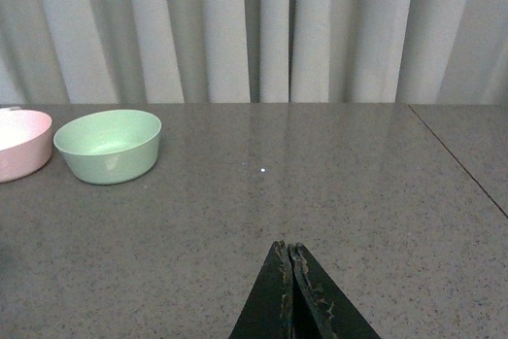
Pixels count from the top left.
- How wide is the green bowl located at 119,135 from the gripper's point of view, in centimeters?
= 10.8
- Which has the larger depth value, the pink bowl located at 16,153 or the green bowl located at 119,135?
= green bowl
